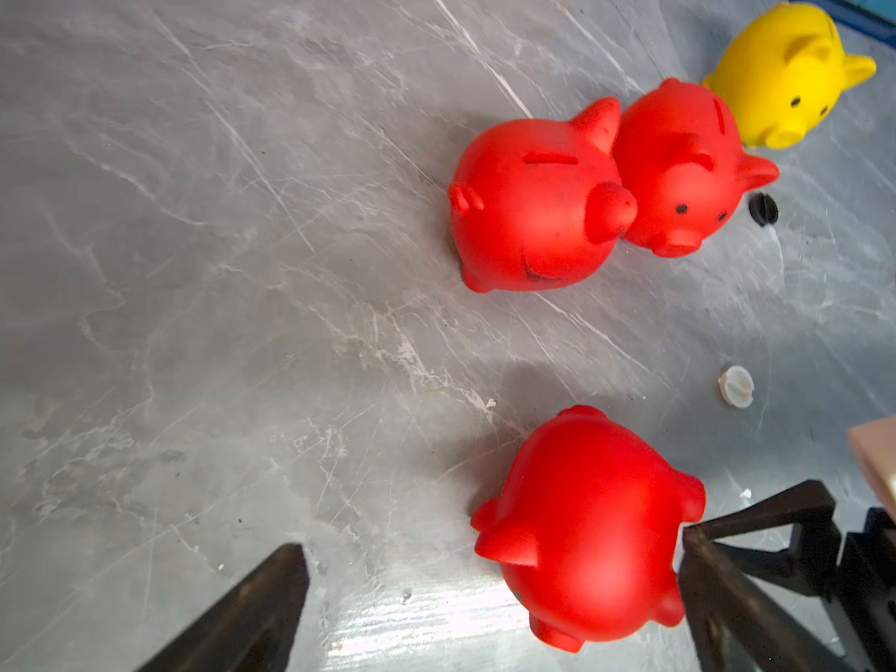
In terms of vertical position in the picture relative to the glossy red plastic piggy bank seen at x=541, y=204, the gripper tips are further down.
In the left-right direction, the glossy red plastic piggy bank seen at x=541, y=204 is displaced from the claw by 2.5 centimetres to the right.
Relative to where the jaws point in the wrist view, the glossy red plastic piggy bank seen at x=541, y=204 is 5.4 centimetres up.
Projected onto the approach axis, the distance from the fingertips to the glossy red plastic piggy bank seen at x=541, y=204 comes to 16.4 centimetres.
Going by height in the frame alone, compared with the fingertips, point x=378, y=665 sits lower.
